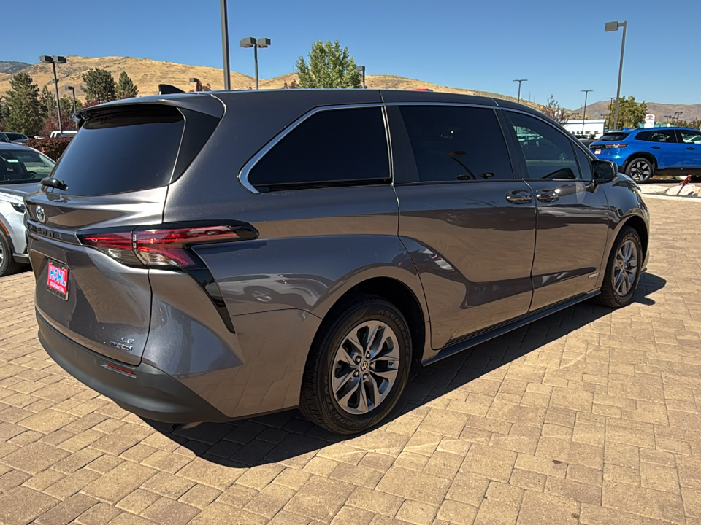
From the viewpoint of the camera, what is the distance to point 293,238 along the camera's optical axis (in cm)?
269

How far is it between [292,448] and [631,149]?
1755 centimetres

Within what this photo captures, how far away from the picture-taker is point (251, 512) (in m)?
2.57

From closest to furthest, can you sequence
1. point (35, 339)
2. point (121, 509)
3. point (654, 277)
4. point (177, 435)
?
1. point (121, 509)
2. point (177, 435)
3. point (35, 339)
4. point (654, 277)

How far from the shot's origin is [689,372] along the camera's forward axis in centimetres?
418

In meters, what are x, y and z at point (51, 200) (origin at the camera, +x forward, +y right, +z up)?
(2.90, -1.55, 0.32)

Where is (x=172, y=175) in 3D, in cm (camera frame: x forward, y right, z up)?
(251, -79, 39)

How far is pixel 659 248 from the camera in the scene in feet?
28.9

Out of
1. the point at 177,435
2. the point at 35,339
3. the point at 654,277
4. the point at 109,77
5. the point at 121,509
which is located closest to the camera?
the point at 121,509

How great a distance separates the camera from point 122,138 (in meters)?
2.84

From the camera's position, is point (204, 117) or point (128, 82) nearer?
point (204, 117)

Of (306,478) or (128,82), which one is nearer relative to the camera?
(306,478)

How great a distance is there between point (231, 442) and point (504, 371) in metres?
2.02

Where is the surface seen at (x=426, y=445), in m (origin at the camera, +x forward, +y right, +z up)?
(3.15, 0.41, -1.00)

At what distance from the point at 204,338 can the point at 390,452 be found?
1247 millimetres

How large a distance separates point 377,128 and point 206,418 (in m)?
1.80

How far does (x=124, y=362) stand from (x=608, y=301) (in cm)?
456

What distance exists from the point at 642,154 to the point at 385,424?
1739 centimetres

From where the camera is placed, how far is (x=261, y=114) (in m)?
2.78

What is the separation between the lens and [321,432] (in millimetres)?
3334

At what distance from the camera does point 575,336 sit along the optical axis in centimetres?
490

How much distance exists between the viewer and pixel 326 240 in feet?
9.26

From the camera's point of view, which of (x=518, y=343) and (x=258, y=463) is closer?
(x=258, y=463)
